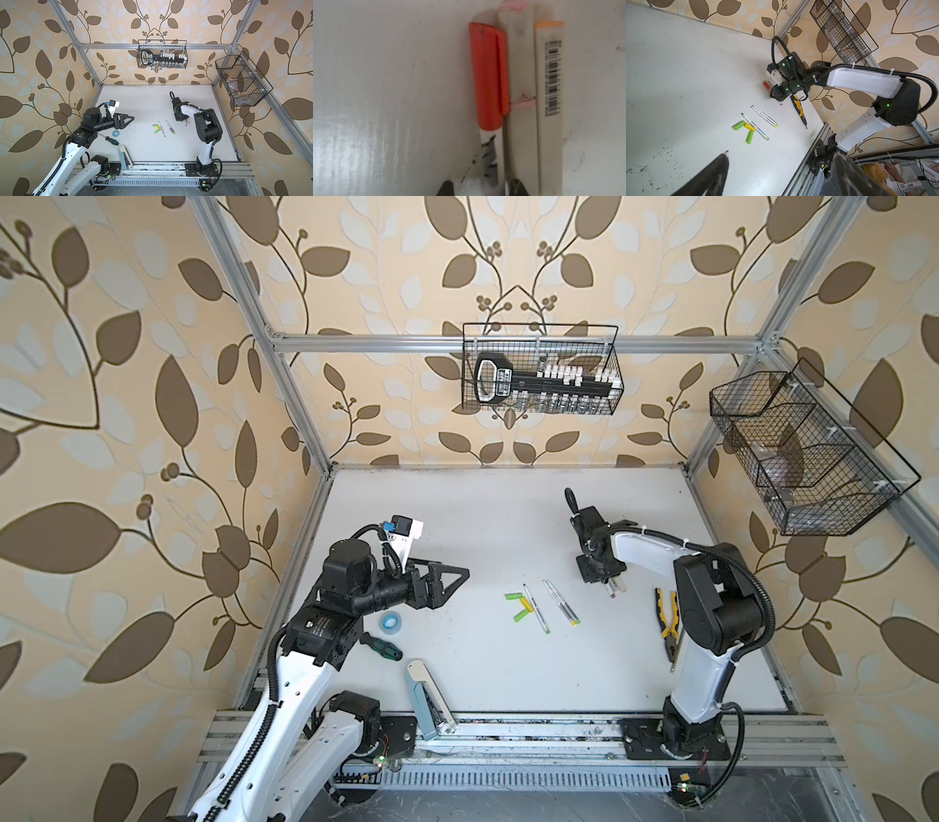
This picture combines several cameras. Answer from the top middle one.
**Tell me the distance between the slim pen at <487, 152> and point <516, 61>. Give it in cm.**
about 3.9 cm

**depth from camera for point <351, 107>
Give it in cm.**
about 8.1 cm

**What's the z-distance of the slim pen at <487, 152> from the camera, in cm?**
about 9.1 cm

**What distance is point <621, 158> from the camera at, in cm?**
about 12.4 cm

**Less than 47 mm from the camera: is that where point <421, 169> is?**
no

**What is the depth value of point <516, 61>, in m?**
about 0.081 m

